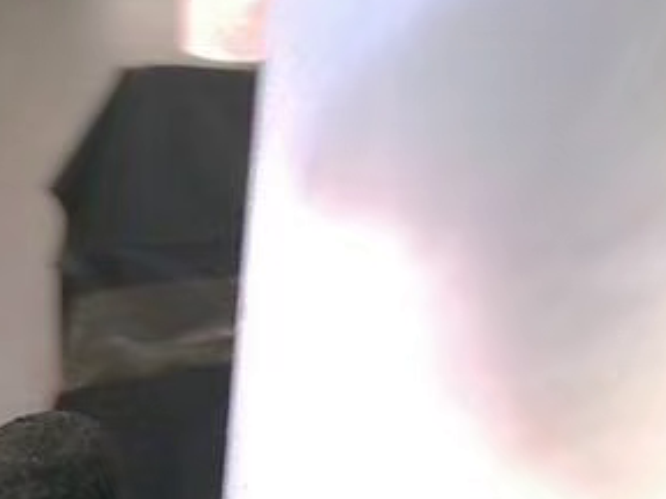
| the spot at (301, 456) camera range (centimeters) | 6.8 |
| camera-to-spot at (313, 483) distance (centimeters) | 6.8 |
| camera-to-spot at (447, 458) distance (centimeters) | 6.2 |
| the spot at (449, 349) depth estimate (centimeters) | 5.8 |
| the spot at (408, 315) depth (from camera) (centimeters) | 5.8 |
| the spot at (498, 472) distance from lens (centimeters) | 6.1 |
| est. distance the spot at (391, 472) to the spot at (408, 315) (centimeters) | 1.3 |
